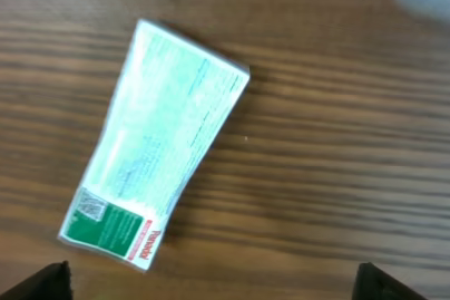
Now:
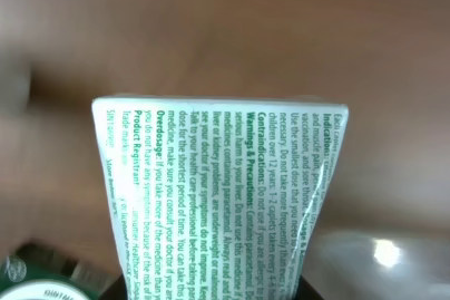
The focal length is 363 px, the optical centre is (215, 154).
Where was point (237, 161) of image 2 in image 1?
moved
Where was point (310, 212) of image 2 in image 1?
moved
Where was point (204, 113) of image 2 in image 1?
moved
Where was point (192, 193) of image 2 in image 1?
moved
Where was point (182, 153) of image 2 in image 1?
moved
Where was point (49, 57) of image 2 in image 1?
out of view
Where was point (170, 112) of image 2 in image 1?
moved
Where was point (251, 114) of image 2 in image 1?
moved
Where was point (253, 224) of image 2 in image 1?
moved
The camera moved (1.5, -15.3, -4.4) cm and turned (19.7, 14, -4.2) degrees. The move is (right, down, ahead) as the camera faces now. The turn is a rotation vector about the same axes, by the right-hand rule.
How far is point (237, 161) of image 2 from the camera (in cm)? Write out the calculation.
Match in image 1: it moved, so can't triangulate
Estimated depth: about 7.4 cm
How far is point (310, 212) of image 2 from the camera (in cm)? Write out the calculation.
Match in image 1: it moved, so can't triangulate
Estimated depth: about 7.7 cm
